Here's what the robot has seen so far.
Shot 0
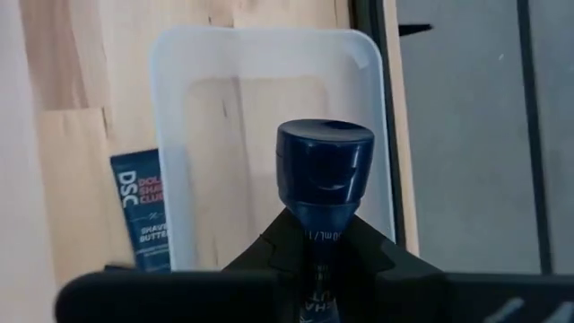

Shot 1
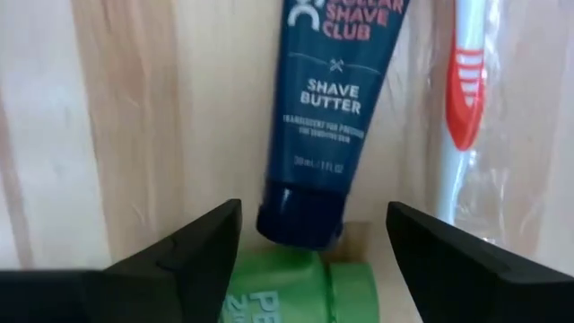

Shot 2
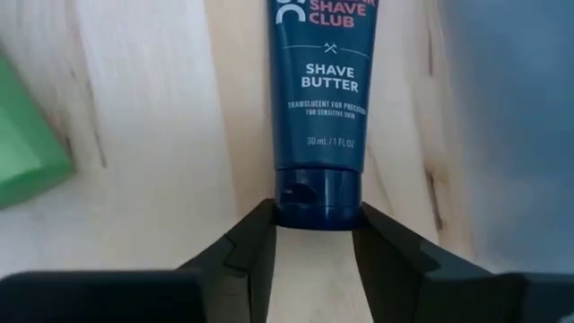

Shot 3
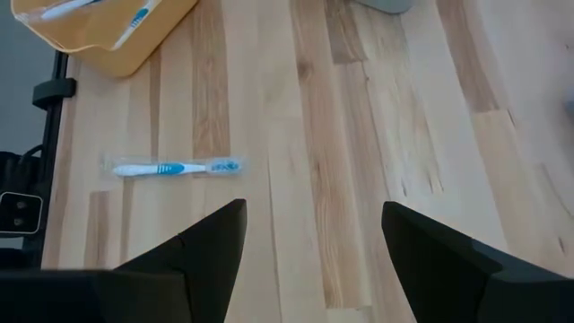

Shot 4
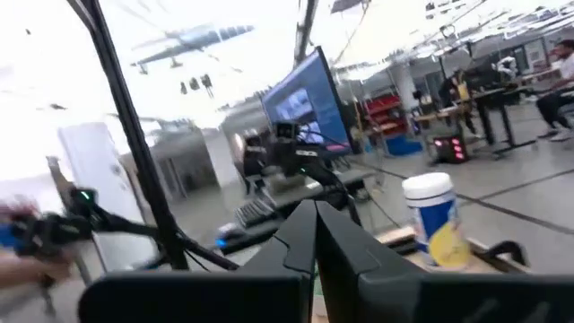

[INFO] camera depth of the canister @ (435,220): 0.64 m
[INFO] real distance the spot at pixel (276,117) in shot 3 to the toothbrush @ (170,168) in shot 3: 0.14 m
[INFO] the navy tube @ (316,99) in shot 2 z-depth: 0.09 m
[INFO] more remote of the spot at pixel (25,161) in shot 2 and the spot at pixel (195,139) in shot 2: The spot at pixel (195,139) in shot 2
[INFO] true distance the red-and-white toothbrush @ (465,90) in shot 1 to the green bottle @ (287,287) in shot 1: 0.09 m
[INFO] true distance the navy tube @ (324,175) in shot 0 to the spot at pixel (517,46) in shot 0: 1.63 m
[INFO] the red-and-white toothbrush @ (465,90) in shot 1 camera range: 0.09 m
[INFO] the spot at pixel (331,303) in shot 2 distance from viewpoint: 0.12 m
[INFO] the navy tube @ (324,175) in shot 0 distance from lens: 0.07 m
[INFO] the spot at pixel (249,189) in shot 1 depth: 0.11 m
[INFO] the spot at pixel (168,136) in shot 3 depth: 0.35 m
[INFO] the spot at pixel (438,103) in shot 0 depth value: 1.17 m
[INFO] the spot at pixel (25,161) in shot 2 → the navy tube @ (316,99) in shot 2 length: 0.09 m
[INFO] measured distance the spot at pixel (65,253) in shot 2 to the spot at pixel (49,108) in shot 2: 0.05 m
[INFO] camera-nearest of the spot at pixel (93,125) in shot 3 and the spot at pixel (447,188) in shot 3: The spot at pixel (447,188) in shot 3
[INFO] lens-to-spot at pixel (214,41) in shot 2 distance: 0.11 m
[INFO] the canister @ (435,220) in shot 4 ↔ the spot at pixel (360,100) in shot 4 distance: 4.68 m
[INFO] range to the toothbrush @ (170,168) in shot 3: 0.33 m
